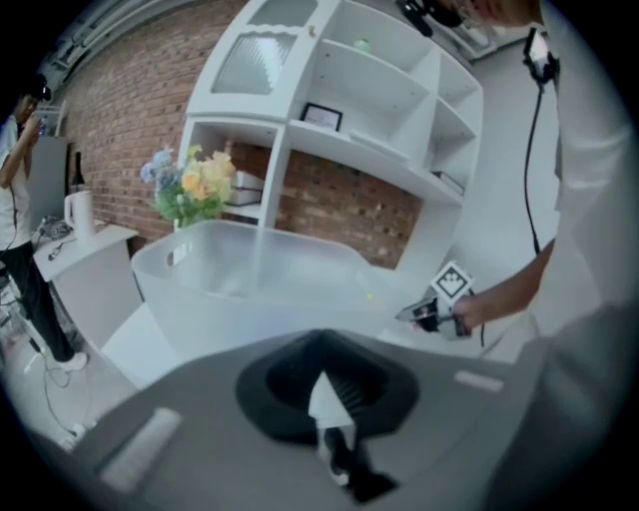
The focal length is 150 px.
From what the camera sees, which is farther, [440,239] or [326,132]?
[440,239]

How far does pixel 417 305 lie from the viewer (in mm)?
301

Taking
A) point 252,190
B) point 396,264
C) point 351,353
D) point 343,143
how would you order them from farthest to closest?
point 396,264, point 252,190, point 343,143, point 351,353

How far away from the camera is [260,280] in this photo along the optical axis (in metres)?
0.395

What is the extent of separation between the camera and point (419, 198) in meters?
0.734

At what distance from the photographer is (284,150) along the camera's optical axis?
1.281 ft

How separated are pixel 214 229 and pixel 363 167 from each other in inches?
22.04

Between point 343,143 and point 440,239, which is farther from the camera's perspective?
point 440,239

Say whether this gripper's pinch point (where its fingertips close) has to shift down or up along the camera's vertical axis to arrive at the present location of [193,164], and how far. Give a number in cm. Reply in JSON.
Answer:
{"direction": "up", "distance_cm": 24.9}

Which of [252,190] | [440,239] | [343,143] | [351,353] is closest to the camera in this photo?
[351,353]

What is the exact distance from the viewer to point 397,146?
0.474 m

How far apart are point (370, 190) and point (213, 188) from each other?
0.664 meters

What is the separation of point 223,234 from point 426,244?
2.650 ft

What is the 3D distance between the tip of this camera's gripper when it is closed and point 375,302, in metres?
0.180

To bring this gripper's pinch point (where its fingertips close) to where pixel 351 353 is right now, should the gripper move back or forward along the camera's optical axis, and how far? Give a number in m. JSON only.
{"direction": "back", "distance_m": 0.037}

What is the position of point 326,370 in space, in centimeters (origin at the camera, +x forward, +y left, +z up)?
(9.6, -0.4, -8.6)

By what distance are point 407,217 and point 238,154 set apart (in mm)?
923

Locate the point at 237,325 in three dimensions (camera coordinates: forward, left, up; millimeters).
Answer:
(138, 88, -74)

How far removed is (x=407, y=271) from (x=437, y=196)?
40.2cm

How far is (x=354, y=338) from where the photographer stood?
87 mm

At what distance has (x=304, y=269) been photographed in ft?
1.300

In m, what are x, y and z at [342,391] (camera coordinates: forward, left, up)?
(0.080, -0.015, -0.091)

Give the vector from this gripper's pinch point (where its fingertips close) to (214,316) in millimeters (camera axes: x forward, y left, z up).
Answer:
(18, 116, -9)

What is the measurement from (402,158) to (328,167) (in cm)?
36.3

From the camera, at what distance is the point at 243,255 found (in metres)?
0.357

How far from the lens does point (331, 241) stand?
77.4 centimetres
